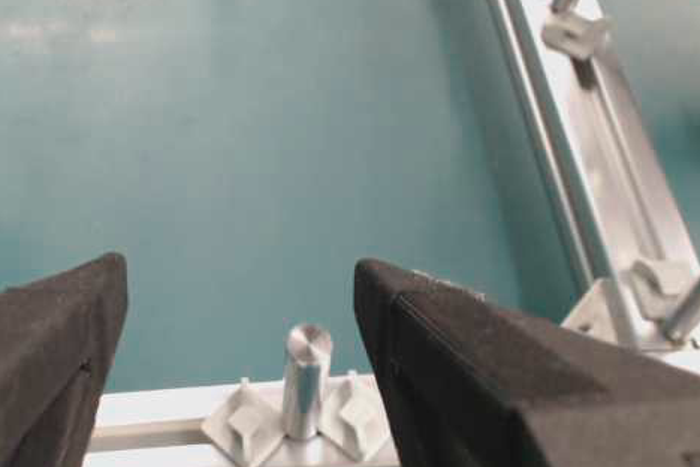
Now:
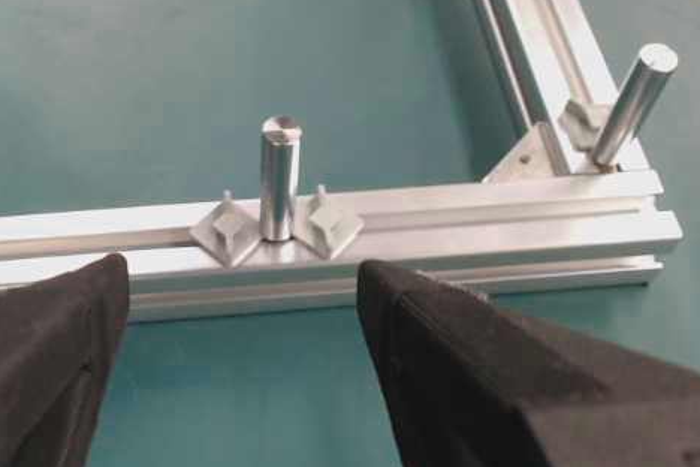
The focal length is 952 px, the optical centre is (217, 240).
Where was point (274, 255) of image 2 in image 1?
[298, 455]
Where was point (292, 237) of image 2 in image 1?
[319, 433]
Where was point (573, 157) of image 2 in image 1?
[642, 328]
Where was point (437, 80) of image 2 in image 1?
[481, 208]
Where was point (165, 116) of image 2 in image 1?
[175, 253]
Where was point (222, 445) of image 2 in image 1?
out of view
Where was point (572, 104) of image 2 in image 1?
[640, 264]
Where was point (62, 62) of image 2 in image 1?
[60, 184]
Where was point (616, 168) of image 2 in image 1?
[691, 344]
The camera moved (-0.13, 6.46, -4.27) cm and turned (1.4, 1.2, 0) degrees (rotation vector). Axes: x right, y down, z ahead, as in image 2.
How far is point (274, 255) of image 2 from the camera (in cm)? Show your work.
In image 1: (298, 455)
Lens distortion: small
With the camera's turn undone = (298, 455) rotated by (-1.4, -1.2, 0) degrees = (278, 479)
Parallax in y = 479 - 255 = 224 px
Pixels from centre = 479 - 240 = 239 px
Depth = (focal length × move down - pixels from centre × move ahead) / parallax = (952 × 6.46 - 239 × (-4.27)) / 224 = (6149.92 - (-1020.53)) / 224 = 7170.45 / 224 = 32.0 cm
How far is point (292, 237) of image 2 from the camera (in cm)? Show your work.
In image 1: (319, 433)
Lens distortion: small
With the camera's turn undone = (319, 433) rotated by (-1.4, -1.2, 0) degrees = (299, 457)
Parallax in y = 457 - 237 = 220 px
Pixels from centre = 457 - 240 = 217 px
Depth = (focal length × move down - pixels from centre × move ahead) / parallax = (952 × 6.46 - 217 × (-4.27)) / 220 = (6149.92 - (-926.59)) / 220 = 7076.51 / 220 = 32.2 cm
